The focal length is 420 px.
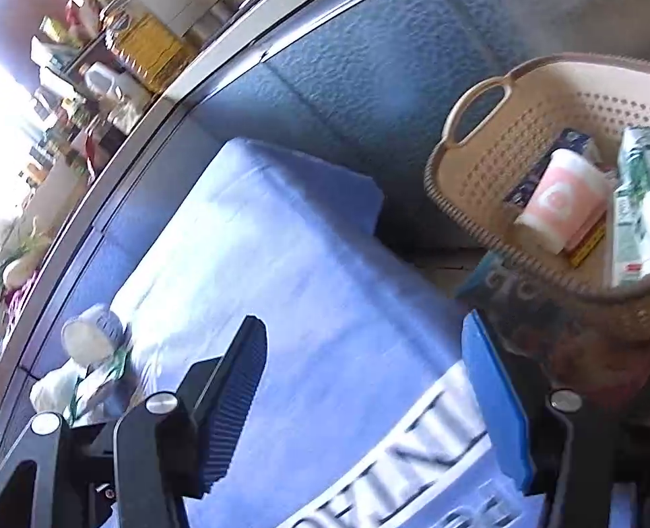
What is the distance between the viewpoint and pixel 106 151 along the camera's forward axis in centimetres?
116.3

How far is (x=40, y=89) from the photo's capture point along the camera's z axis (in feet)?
3.691

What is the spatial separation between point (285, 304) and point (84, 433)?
175mm

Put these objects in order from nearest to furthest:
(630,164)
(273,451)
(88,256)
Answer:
(273,451)
(630,164)
(88,256)

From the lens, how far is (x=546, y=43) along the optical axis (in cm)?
39.6

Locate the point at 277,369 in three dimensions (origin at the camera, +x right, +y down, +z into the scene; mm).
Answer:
(-28, 61, 234)

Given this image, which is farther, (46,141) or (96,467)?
(46,141)

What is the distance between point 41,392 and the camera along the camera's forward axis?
15.31 inches

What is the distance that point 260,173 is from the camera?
0.393 metres

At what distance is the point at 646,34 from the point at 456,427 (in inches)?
18.39

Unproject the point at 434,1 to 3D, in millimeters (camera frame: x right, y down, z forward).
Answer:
(132, -325, 425)

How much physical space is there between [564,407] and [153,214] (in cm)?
99.8

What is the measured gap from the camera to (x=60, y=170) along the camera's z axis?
118.1 cm

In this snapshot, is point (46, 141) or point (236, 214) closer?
point (236, 214)

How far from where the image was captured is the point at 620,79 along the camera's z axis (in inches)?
11.69

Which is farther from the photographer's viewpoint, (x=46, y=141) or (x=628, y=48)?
(x=46, y=141)

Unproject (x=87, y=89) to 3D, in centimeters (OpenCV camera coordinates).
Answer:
(-78.1, -53.0, 109.1)

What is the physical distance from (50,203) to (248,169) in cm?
112.8

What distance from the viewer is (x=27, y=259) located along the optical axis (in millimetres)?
1044

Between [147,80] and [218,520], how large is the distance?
1206 mm

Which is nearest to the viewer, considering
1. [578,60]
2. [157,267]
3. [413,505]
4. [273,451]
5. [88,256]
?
[413,505]

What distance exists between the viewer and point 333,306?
0.221m

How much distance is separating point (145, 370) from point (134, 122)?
95.4 centimetres
